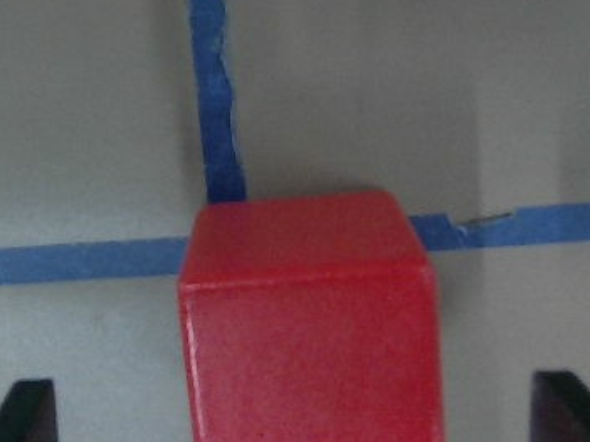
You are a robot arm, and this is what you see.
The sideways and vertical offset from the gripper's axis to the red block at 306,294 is 0.3 cm right and 2.4 cm up.
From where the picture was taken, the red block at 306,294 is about 14.9 cm away.
